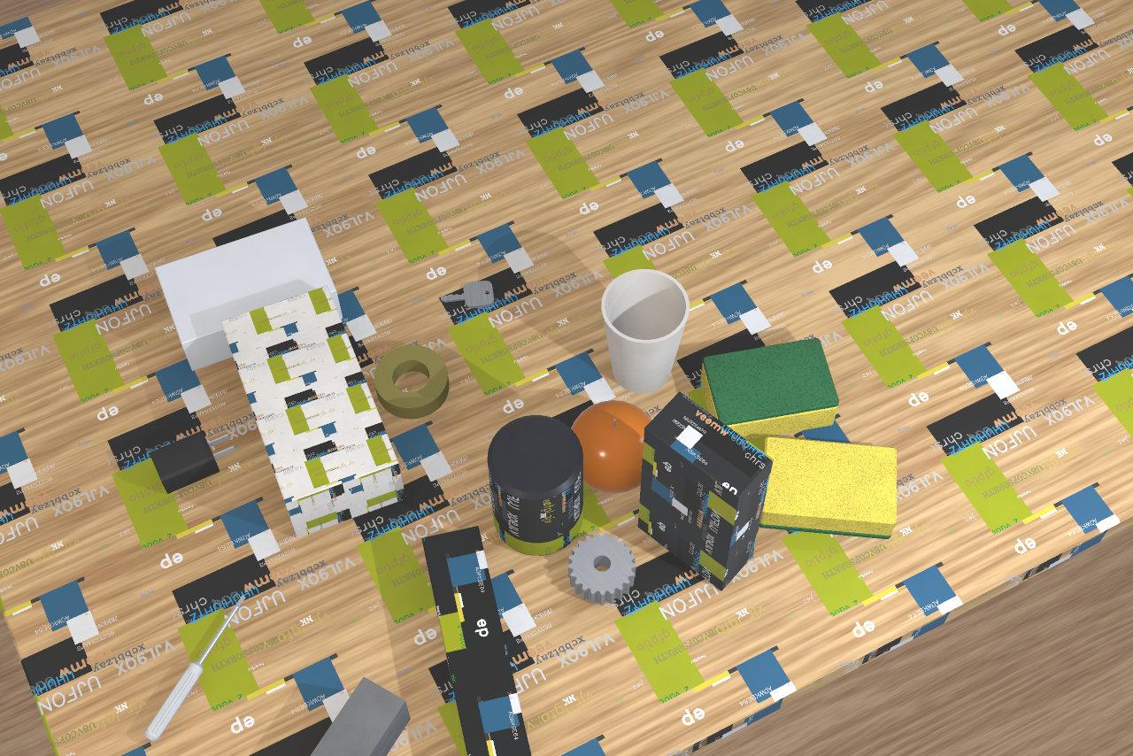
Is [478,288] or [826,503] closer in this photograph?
[826,503]

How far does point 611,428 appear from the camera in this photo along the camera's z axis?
1320 mm

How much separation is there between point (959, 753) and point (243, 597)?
1.16 m

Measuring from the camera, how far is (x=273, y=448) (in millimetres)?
1319

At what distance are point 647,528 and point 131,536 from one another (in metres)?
0.42

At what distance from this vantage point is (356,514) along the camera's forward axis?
135.7 centimetres

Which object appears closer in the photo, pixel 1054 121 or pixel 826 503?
pixel 826 503

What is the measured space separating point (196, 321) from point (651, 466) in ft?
1.41

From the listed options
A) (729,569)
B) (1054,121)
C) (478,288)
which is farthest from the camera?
(1054,121)

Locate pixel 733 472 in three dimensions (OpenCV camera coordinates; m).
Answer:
(0.120, 0.068, 1.187)

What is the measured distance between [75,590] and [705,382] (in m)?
0.55

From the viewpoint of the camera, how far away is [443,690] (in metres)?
1.28

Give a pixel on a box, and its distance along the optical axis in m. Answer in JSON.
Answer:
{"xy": [239, 284], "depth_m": 1.423}

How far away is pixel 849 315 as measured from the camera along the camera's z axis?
57.35 inches

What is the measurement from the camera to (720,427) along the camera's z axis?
1.21m

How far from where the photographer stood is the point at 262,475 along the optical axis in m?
1.38

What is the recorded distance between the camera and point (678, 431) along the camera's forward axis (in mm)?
1204

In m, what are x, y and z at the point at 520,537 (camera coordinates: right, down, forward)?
(-0.036, 0.127, 1.312)
